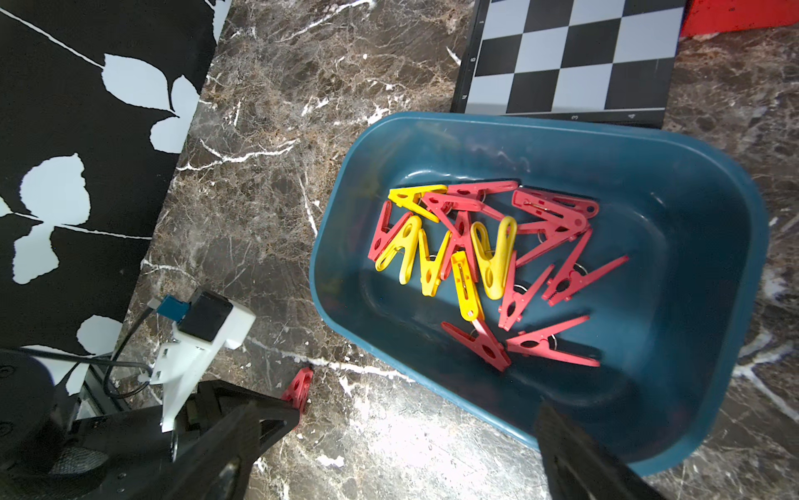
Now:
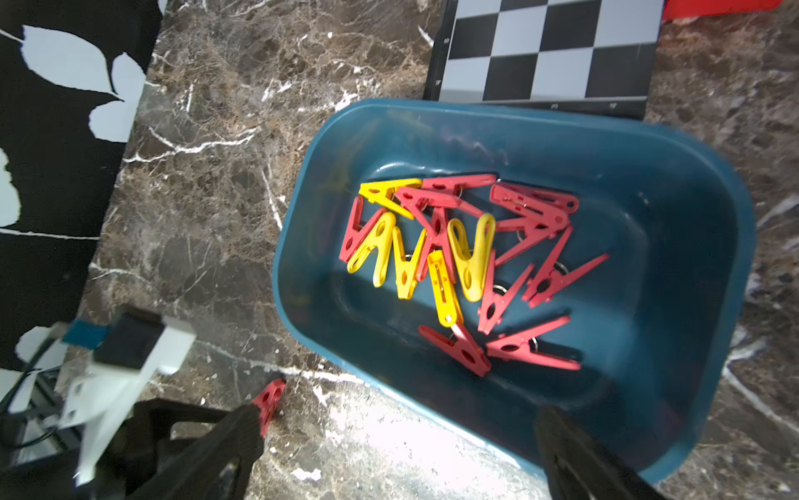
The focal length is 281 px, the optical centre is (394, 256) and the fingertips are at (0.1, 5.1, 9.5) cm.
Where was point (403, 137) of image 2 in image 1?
[431, 146]
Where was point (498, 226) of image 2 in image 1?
[519, 228]
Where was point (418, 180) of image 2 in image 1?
[443, 186]
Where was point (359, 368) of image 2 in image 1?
[387, 354]
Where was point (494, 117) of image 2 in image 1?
[517, 127]
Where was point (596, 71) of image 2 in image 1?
[615, 84]
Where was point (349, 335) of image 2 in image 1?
[377, 327]
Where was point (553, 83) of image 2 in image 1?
[573, 96]
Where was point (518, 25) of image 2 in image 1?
[541, 44]
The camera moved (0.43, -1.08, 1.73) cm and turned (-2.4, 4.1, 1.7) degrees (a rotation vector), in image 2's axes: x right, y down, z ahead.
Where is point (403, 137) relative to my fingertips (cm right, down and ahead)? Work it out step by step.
In image 1: (431, 146)
Lens distortion: small
Without the rotation = (431, 146) rotated by (2.4, -4.1, -1.7) degrees = (408, 132)
Parallax in x = 408 − 403 = 5 px, too small to triangulate
Depth ≈ 21.6 cm
Right of the camera ≈ 0.7 cm
Down from the camera ≈ -8.6 cm
Offset = (right, down, depth) − fingertips = (0.7, -8.6, 21.6) − (0.1, 5.1, 9.5) = (0.6, -13.7, 12.1) cm
Between the fingers? no
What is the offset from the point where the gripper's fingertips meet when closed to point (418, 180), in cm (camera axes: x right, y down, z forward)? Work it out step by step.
In image 1: (443, 186)
Lens distortion: small
Without the rotation = (443, 186) rotated by (2.4, -4.1, -1.7) degrees = (421, 173)
Parallax in y = 173 − 180 = -7 px, too small to triangulate
Depth ≈ 23.3 cm
Right of the camera ≈ 2.0 cm
Down from the camera ≈ -5.9 cm
Offset = (right, down, depth) − fingertips = (2.0, -5.9, 23.3) − (0.1, 5.1, 9.5) = (1.9, -11.0, 13.8) cm
Between the fingers? no
